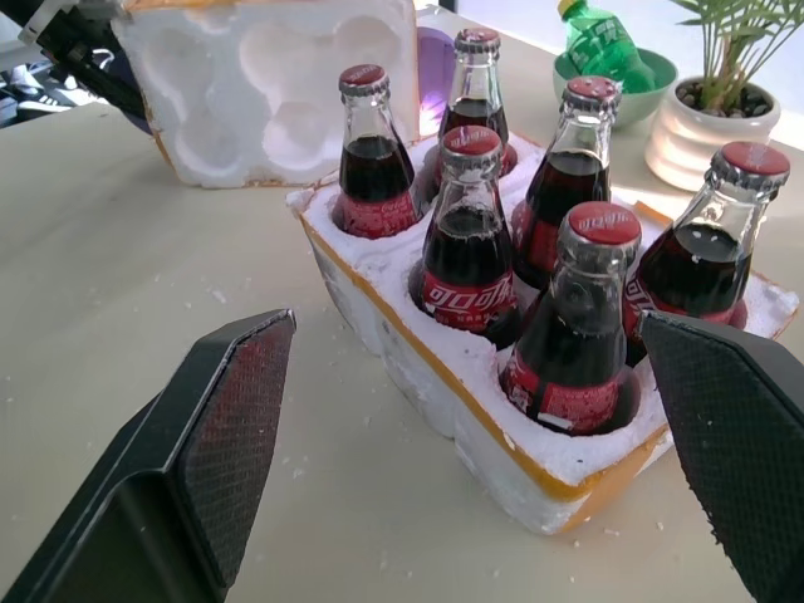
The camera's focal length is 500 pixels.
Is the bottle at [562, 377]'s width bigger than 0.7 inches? yes
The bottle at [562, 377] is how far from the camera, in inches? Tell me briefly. About 7.9 inches.
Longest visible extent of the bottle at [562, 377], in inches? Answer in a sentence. It's 3.7 inches long.
